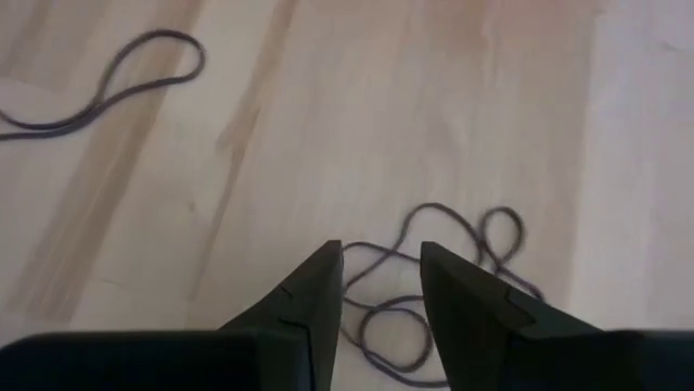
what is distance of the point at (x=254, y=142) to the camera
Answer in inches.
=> 7.1 in.
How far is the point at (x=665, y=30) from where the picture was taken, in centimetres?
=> 24.4 cm.
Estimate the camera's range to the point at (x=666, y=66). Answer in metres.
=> 0.237 m.
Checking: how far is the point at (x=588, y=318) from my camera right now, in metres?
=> 0.189 m.
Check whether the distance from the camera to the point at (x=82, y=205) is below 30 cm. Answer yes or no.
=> Yes.
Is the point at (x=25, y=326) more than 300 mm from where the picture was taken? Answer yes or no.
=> No.
